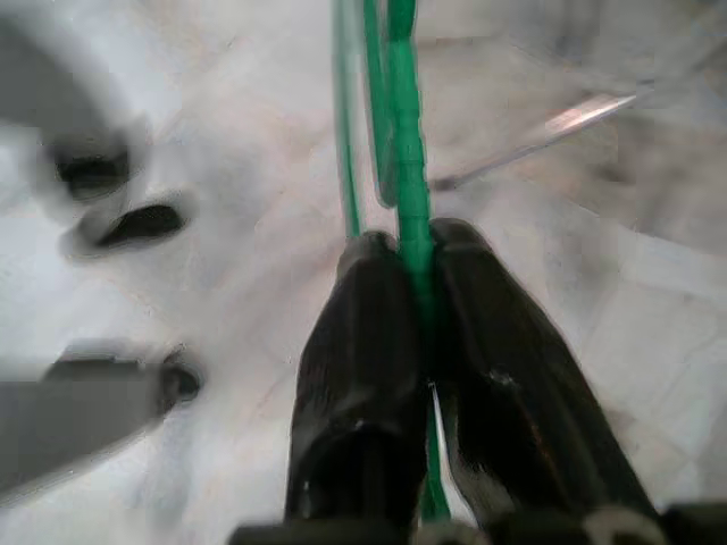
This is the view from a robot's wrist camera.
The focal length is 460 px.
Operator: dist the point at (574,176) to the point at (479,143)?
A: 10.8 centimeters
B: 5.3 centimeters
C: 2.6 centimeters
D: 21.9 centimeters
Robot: D
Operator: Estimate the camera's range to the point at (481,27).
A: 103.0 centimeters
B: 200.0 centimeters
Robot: A
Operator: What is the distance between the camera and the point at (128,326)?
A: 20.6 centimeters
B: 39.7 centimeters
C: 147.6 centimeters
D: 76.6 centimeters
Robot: D
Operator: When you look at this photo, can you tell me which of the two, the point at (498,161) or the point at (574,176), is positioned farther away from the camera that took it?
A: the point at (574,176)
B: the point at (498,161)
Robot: A
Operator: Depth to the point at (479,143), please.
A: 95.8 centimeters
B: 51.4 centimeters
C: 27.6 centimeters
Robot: A
